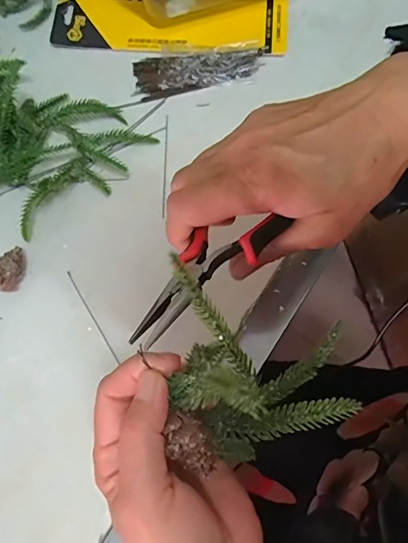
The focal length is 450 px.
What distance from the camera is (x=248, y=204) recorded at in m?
0.23

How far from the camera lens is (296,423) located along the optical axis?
0.758 feet

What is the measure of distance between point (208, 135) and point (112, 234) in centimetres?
12.4

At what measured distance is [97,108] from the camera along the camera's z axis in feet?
1.31

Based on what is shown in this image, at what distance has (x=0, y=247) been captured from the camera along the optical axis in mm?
376

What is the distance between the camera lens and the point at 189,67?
41.2 centimetres

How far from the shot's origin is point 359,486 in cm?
35.2

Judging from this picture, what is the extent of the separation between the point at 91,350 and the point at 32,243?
0.341ft

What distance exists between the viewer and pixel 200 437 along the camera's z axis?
0.21 m

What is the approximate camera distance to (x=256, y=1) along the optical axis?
444mm

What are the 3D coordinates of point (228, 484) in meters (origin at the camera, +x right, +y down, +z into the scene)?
(0.013, 0.114, 0.237)

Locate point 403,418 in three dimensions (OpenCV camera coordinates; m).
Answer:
(0.170, 0.125, 0.379)

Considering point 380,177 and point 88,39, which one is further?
point 88,39

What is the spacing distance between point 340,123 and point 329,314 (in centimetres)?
92.2

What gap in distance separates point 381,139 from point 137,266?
0.669 feet

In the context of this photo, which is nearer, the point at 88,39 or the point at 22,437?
the point at 22,437

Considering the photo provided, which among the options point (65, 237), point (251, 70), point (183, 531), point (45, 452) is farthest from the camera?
point (251, 70)

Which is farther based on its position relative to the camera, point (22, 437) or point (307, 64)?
point (307, 64)

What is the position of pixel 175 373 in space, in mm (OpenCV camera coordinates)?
(-13, 49, 213)

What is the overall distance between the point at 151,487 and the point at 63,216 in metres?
0.25

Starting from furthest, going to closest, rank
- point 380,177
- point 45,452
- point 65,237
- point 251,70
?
point 251,70 → point 65,237 → point 45,452 → point 380,177

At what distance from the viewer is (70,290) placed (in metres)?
0.36
